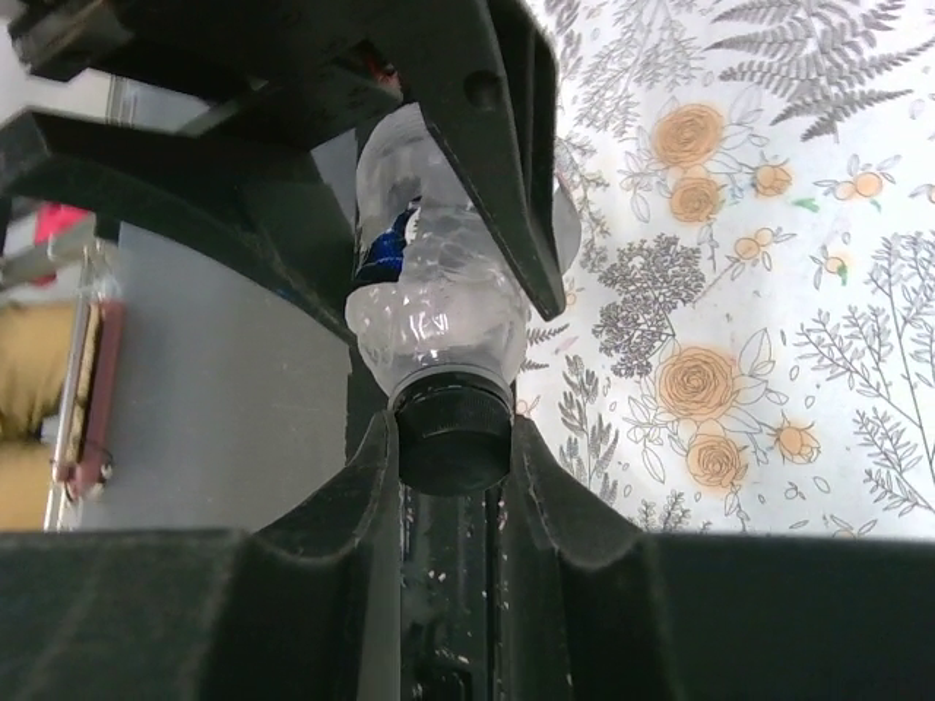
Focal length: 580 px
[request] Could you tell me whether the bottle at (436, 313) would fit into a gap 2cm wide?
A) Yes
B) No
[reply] B) No
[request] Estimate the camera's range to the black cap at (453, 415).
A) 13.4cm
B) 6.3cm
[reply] A) 13.4cm
